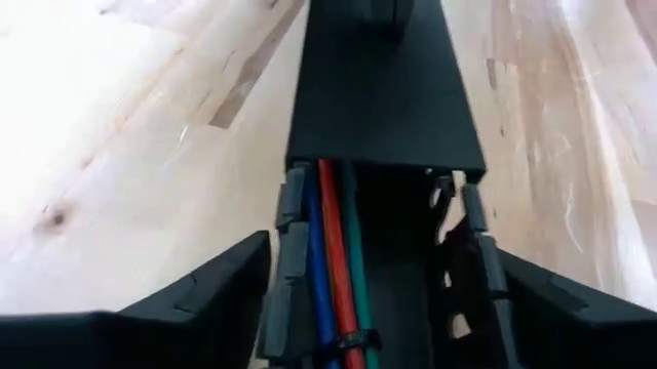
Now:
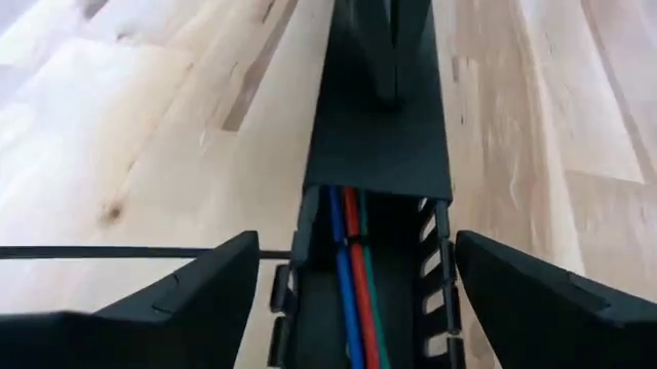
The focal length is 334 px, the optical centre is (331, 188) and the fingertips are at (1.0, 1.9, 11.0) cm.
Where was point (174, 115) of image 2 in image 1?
[152, 103]
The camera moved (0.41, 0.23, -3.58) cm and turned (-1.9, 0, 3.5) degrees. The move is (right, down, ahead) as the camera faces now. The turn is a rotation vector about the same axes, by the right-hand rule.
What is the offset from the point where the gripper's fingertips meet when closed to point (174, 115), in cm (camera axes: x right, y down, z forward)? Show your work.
Match in image 1: (152, 103)
Lens distortion: small
Corrected for the turn = (152, 103) rotated by (1.9, 0, -3.5) degrees = (145, 102)
Shift in x = 145 - 174 = -29 px
Pixels from centre = 145 - 331 = -186 px
Depth = (focal length × move right - pixels from centre × move ahead) / shift = (334 × 0.41 - (-186) × (-3.58)) / (-29) = (136.94 - 665.88) / (-29) = -528.94 / (-29) = 18.2 cm
Right of the camera = (x - centre x) × depth / focal length = (174 - 331) × 18.2 / 334 = -8.6 cm
Down from the camera = (y - centre y) × depth / focal length = (115 - 188) × 18.2 / 334 = -4.0 cm
Offset = (right, down, depth) - fingertips = (-8.6, -4.0, 18.2) - (1.0, 1.9, 11.0) = (-9.6, -5.9, 7.2) cm
Between the fingers? no
